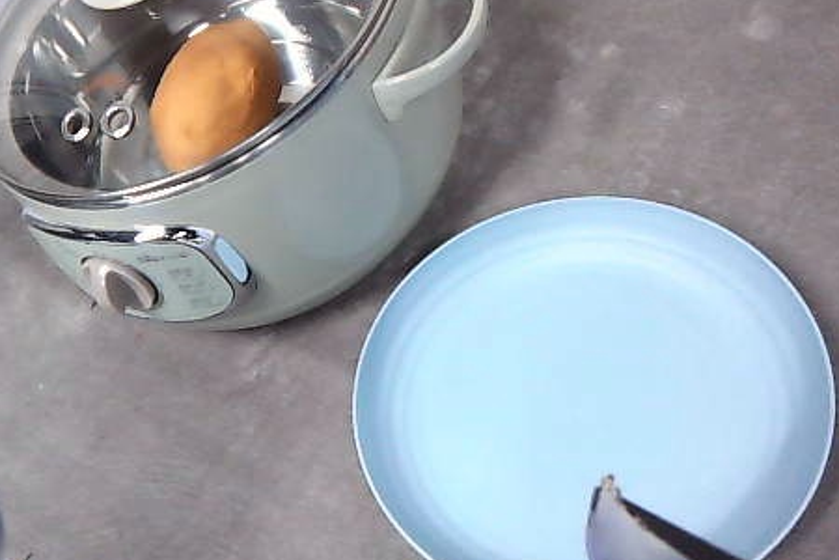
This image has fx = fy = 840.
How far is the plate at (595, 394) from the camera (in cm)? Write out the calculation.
True size ≈ 20.2 cm
Edge pixels: (365, 480), (816, 322)
Size in pixels = √((816 - 365)² + (480 - 322)²) = 478 px
Depth = focal length · true size / size in pixels = 840 · 20.2 / 478 = 35.5 cm
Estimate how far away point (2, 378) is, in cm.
52.7
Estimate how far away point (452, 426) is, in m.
0.403
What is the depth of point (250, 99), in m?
0.428
